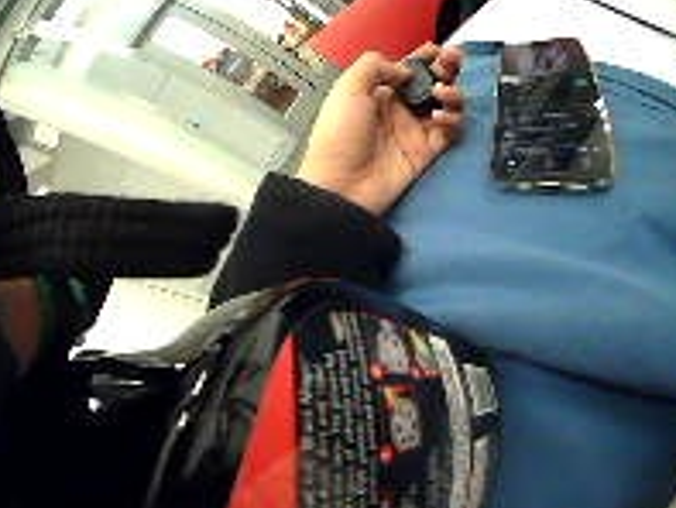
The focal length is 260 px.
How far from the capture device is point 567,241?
11.3 cm

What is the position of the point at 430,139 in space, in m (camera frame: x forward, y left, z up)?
(0.226, -0.082, 0.106)

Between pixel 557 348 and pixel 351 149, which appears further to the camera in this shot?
pixel 351 149

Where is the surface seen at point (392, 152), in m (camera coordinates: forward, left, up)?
(0.222, -0.046, 0.088)

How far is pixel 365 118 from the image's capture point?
19.6 cm

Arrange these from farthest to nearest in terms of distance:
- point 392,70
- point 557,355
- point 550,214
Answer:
point 392,70 > point 550,214 > point 557,355

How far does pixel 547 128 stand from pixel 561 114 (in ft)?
0.064

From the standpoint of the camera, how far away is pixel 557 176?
13.2cm

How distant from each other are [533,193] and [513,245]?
1.66 inches

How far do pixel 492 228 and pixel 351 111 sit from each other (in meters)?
0.133

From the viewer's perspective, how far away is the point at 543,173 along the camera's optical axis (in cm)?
14.0

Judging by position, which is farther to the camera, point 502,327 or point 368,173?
point 368,173

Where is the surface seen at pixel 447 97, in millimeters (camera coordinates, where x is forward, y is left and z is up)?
(200, -90, 136)

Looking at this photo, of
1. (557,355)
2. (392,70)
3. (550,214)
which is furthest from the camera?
(392,70)

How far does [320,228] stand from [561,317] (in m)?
0.139

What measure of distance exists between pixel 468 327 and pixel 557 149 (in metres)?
0.136

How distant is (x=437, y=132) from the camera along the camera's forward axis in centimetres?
22.3

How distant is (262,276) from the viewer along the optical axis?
15.9cm

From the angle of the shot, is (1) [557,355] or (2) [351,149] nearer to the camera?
(1) [557,355]

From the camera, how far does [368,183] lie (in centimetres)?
21.4

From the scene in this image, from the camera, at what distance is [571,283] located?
0.329ft

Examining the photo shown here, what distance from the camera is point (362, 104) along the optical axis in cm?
19.6

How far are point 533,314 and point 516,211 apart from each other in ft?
0.231
